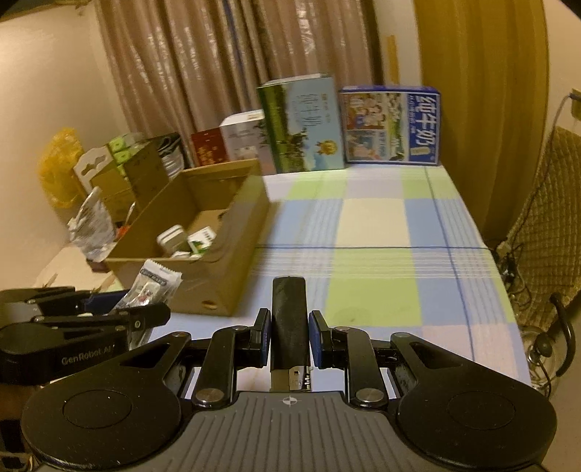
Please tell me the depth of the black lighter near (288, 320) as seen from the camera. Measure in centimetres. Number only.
13.4

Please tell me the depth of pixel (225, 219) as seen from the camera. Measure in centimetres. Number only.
42.2

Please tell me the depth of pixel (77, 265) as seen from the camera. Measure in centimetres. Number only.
116.0

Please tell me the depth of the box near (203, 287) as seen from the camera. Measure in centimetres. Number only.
38.8

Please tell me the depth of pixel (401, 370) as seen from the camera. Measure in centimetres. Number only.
7.0

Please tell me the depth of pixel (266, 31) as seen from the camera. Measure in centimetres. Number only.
126.8

